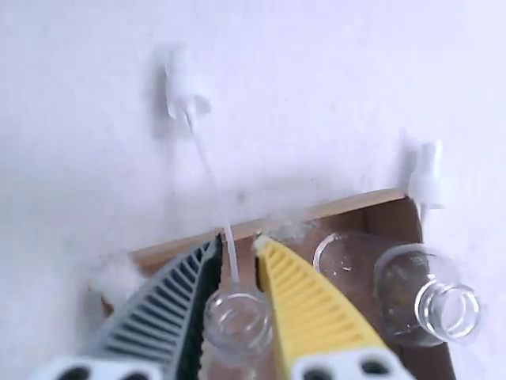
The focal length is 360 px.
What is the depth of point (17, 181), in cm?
19.5
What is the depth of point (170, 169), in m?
0.207
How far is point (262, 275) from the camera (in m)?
0.122
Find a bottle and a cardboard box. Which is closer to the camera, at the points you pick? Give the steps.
Bottle: at (429, 309), depth ≈ 12.7 cm
Cardboard box: at (383, 213), depth ≈ 19.6 cm
Depths: 12.7 < 19.6
Closer to the camera: bottle
